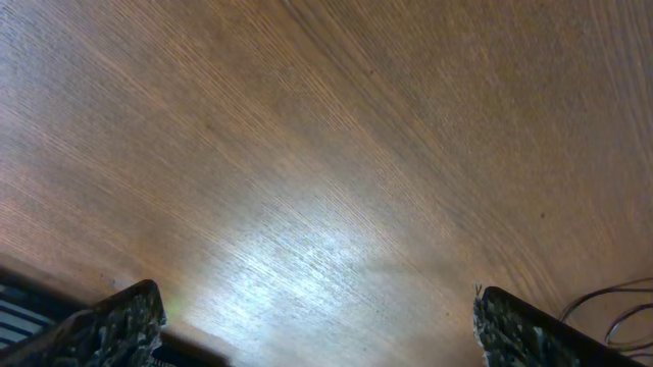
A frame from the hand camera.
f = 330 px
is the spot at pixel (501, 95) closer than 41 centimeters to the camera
yes
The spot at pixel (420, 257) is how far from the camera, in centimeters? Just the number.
34.3
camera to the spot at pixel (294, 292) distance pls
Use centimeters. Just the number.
34.4
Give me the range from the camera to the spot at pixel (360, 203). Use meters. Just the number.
0.297
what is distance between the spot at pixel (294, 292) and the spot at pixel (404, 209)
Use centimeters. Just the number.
14.3
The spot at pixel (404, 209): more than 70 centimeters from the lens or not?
no
